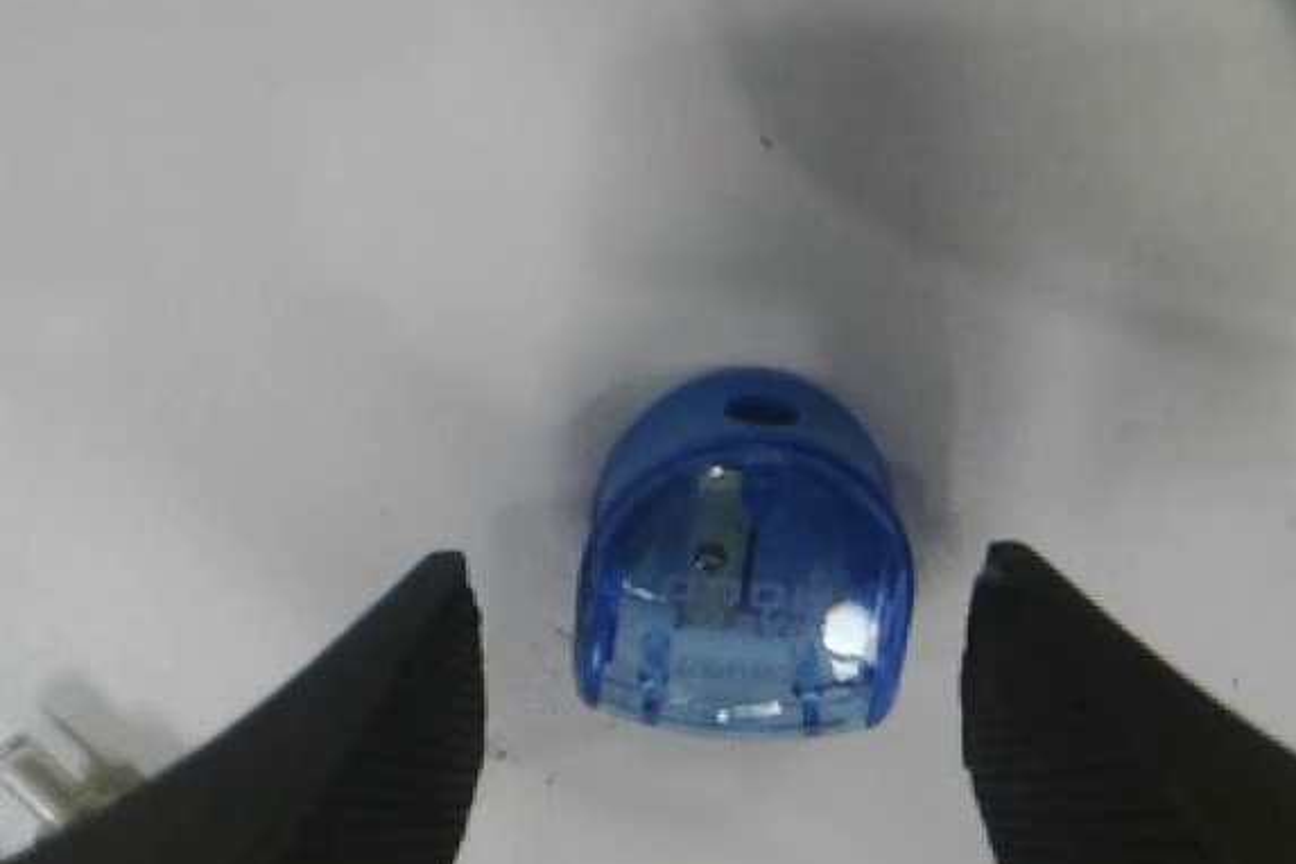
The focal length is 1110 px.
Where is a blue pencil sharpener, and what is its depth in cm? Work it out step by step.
Location: (747, 582)
Opposite edges: (734, 735), (762, 369)
Apparent size = sqrt((762 - 734)^2 + (735 - 369)^2) = 367 px
True size: about 4.2 cm
Distance = focal length * true size / apparent size = 1110 * 4.2 / 367 = 12.7 cm
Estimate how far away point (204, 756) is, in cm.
7.9
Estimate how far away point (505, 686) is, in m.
0.14
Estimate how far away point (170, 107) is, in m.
0.12
